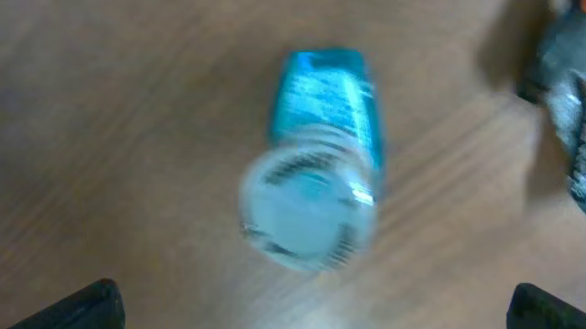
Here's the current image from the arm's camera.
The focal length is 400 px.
What's the depth of the spot at pixel (166,71) in this frame in centimeters?
27.3 centimetres
What's the depth of the spot at pixel (407,123) in this frame in centimeters?
25.3 centimetres
What's the depth of the spot at pixel (390,283) in this frame in centimeters?
28.6 centimetres
What's the depth of the spot at pixel (459,313) in this frame in centimeters?
28.3 centimetres
What's the depth of the spot at pixel (390,201) in this frame in centimeters?
27.0 centimetres
What's the depth of the spot at pixel (497,195) in this frame in centimeters?
25.5 centimetres
